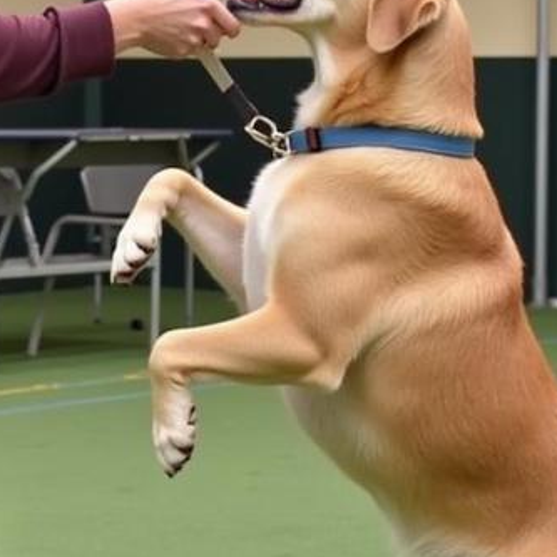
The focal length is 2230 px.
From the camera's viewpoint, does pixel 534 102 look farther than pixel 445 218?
Yes

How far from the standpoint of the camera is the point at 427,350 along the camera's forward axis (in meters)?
3.52

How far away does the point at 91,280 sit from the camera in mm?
14200

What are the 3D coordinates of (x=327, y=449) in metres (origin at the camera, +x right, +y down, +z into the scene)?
(0.08, 0.28, 3.61)

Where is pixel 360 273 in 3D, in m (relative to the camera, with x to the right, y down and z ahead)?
(0.13, -0.01, 3.51)

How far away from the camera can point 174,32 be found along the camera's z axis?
327cm

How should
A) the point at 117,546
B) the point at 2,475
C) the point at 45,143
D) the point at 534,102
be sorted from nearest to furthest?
1. the point at 117,546
2. the point at 2,475
3. the point at 45,143
4. the point at 534,102

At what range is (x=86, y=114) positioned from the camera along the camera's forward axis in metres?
15.2

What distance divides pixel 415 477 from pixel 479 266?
1.17 ft

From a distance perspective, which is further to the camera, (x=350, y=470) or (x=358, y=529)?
(x=358, y=529)

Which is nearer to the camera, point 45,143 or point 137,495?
point 137,495

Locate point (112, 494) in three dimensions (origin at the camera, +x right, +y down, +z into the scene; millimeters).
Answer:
(-519, 677, 6974)

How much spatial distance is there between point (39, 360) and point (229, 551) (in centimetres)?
443

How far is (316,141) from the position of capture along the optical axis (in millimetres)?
3646

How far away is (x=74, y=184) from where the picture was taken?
14.7m

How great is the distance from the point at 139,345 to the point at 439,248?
24.8 feet

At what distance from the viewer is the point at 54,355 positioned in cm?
1065

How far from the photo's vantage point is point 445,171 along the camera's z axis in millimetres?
3609

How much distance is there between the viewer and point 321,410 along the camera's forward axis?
141 inches

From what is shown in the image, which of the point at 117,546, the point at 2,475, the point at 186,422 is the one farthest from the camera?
the point at 2,475

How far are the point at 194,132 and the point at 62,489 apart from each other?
427 cm

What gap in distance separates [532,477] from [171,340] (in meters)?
0.61

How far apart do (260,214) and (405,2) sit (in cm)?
42
